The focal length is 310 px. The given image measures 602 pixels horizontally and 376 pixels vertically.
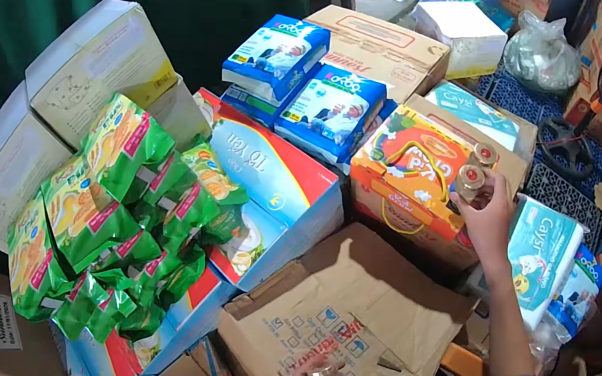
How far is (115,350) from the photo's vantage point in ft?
1.664

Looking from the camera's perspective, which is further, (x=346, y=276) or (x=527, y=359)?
(x=346, y=276)

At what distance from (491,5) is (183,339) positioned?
1.951m

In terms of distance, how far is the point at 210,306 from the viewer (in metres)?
0.542

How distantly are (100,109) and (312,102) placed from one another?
1.444 ft

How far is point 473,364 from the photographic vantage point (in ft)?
1.414

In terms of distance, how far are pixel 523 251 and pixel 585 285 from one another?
0.700ft

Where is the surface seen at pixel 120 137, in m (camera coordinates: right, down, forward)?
(-0.235, -0.071, 0.349)

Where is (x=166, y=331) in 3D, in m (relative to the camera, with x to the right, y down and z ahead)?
(-0.265, 0.264, 0.504)

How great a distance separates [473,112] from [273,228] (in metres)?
0.639

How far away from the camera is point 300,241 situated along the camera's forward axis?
0.623m

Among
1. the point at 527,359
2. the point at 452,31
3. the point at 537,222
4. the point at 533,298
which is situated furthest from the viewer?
the point at 452,31

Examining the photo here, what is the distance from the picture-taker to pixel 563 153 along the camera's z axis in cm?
112.6

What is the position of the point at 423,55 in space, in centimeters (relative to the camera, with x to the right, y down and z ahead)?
(34.4, -39.8, 80.0)

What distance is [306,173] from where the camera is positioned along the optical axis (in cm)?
61.0

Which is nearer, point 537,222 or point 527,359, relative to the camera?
point 527,359

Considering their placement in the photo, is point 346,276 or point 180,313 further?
point 346,276

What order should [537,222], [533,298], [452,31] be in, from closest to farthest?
[533,298] < [537,222] < [452,31]

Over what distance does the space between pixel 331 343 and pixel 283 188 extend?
314mm

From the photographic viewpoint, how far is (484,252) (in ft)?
1.379

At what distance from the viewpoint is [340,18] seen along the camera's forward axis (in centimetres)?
97.0

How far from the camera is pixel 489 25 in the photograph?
0.809m

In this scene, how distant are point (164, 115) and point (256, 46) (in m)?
0.277
